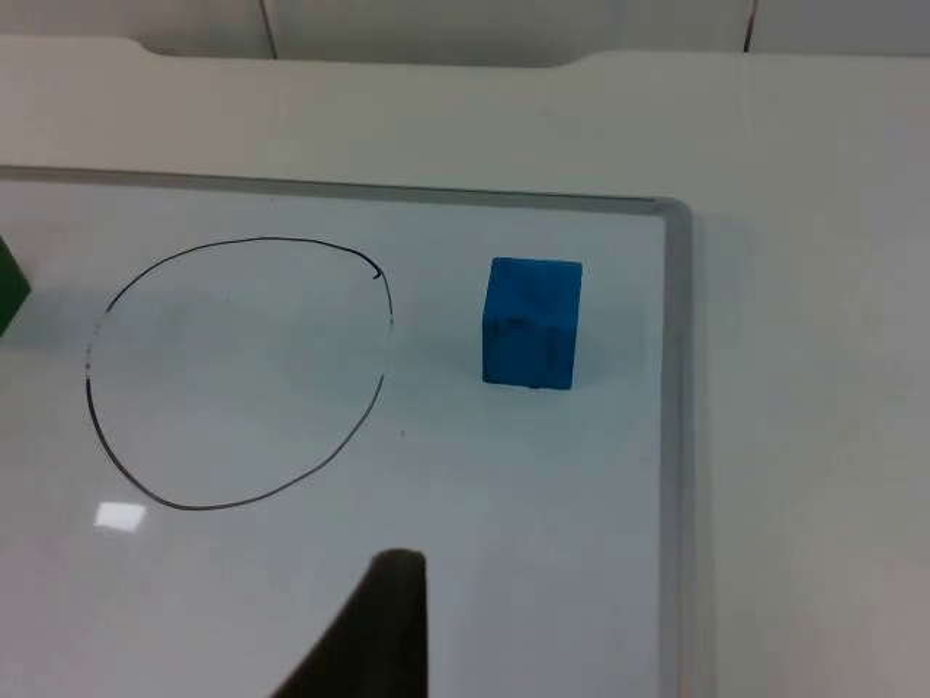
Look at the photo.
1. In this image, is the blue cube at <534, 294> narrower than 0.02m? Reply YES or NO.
NO
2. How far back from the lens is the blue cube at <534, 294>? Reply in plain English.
The estimated depth of the blue cube at <534, 294> from the camera is 45.4cm.
